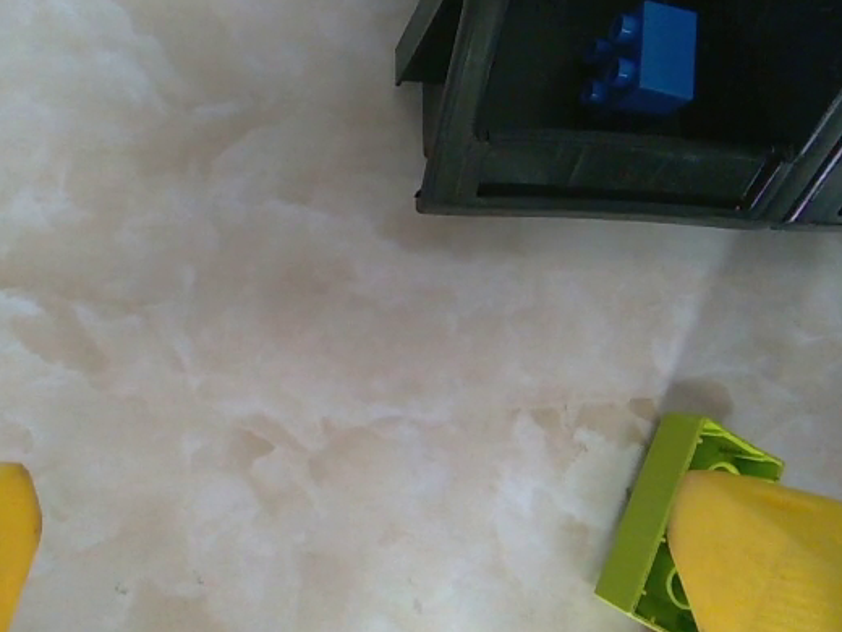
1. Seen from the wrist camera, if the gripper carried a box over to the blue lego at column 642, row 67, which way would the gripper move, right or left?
Right
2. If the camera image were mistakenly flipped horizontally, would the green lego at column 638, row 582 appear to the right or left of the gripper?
Left
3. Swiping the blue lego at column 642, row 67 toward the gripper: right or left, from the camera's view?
Left
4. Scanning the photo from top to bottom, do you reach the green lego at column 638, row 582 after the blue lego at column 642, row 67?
Yes
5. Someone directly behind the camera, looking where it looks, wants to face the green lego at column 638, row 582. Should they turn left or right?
Right
